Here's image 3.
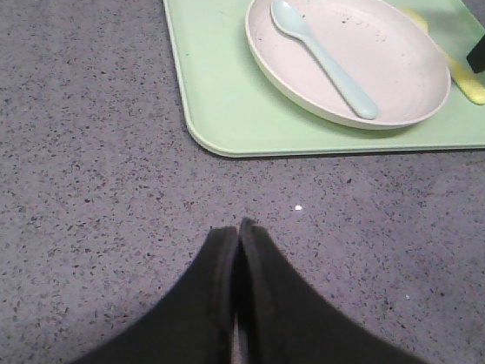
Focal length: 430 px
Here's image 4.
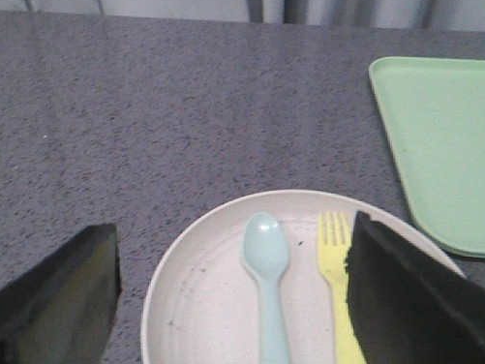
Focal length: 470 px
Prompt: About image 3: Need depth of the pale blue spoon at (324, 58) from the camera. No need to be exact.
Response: 39cm

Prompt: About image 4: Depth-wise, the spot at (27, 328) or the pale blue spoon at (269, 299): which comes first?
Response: the spot at (27, 328)

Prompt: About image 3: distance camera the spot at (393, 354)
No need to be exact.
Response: 6cm

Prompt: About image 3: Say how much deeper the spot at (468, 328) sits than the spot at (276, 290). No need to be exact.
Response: 21cm

